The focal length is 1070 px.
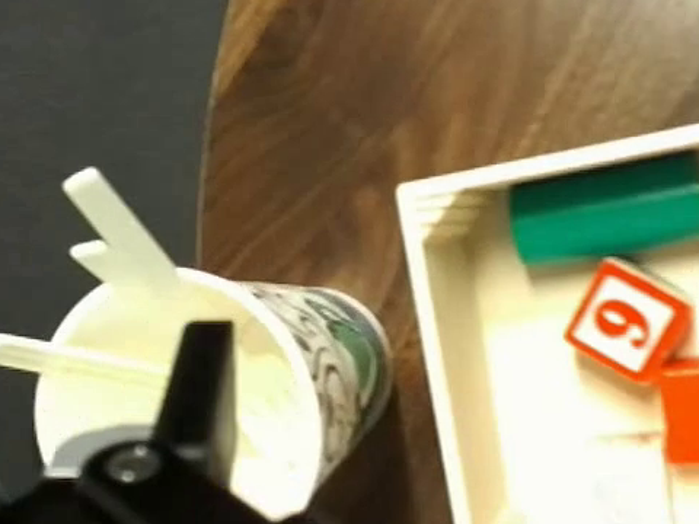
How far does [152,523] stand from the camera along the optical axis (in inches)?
4.13

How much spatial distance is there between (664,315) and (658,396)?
43 millimetres

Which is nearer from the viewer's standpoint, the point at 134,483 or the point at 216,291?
the point at 134,483

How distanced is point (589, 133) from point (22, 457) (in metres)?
0.998

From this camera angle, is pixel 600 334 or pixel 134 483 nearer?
pixel 134 483

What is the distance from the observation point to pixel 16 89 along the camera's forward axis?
1175 millimetres

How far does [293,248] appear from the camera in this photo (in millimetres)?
406

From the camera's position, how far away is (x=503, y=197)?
14.72 inches

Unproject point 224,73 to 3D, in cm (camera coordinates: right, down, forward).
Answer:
(-4.8, -7.3, 41.0)

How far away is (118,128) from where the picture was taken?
1.131m

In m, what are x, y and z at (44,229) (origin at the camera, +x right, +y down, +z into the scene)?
(-0.337, -0.036, 1.170)

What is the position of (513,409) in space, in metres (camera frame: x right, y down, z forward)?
(0.058, 0.052, 0.381)

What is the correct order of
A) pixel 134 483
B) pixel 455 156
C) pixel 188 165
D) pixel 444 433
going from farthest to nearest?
pixel 188 165
pixel 455 156
pixel 444 433
pixel 134 483

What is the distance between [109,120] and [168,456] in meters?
1.060

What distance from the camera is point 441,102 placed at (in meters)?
0.384

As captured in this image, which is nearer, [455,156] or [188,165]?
[455,156]

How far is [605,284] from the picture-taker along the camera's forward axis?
33.8cm

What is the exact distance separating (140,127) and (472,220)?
806 millimetres

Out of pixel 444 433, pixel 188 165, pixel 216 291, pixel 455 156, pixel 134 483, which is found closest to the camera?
pixel 134 483

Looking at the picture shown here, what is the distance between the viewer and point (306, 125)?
1.316ft

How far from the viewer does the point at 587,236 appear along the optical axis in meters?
0.345

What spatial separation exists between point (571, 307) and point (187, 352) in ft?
0.818

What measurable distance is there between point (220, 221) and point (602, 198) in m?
0.150
